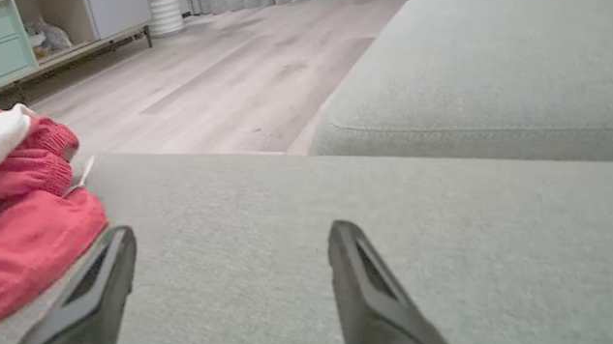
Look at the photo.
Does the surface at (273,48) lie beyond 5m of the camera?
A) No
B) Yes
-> A)
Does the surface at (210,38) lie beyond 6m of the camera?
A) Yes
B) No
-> B)
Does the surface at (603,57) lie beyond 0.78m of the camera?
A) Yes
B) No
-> B)
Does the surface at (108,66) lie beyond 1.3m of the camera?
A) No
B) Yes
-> B)
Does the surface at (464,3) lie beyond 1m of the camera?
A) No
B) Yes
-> A)
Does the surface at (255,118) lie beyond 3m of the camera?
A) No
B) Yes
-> A)
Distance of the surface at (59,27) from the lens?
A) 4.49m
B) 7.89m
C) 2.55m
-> C)
